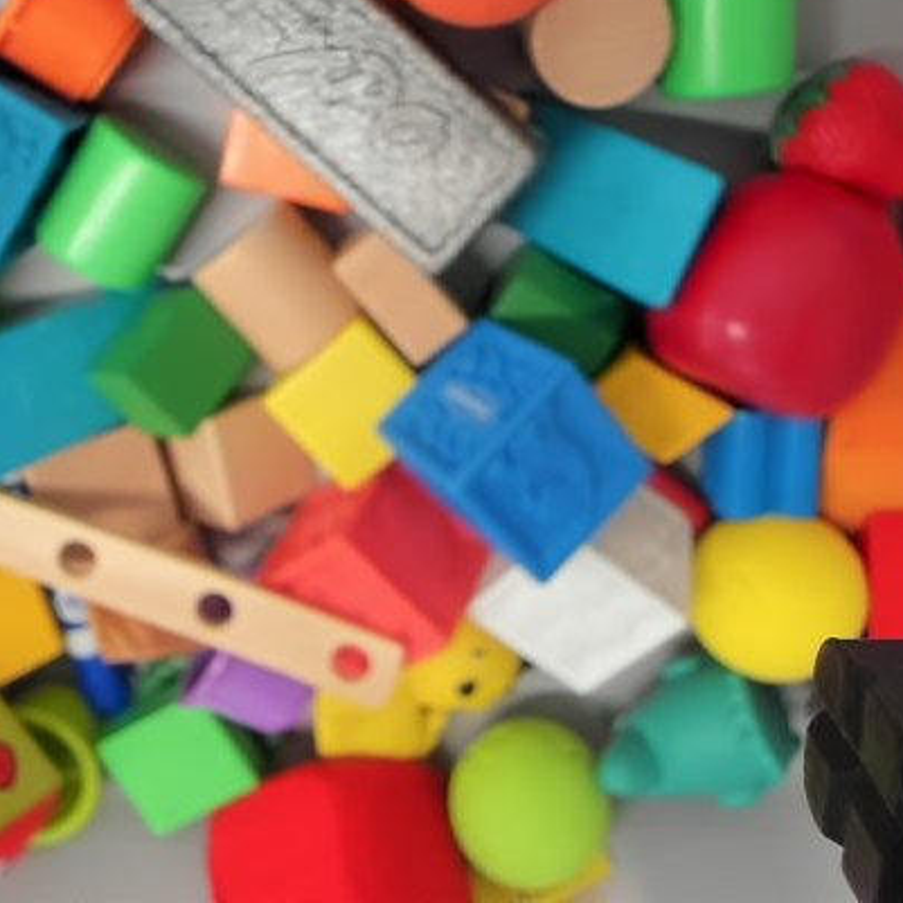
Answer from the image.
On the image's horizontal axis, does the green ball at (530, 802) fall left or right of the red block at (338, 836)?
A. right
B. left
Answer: A
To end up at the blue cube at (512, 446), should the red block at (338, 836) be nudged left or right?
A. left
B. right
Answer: B
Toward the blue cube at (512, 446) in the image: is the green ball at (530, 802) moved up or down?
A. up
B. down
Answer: A
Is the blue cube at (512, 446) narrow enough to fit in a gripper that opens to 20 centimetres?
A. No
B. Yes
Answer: B
